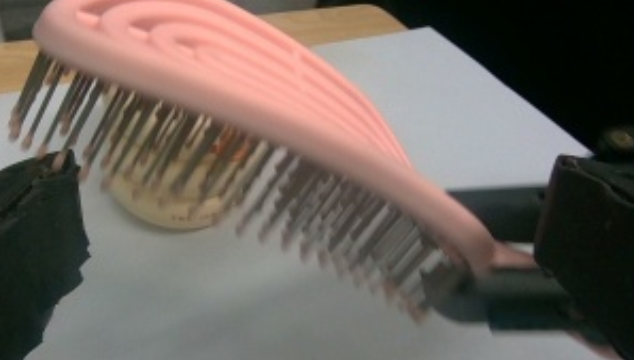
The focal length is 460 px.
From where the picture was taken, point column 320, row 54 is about 490 millimetres away.
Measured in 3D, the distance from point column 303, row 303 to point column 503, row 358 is 131 millimetres.
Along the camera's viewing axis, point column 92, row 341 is 234 millimetres out.
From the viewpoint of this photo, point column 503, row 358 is 309 millimetres away.
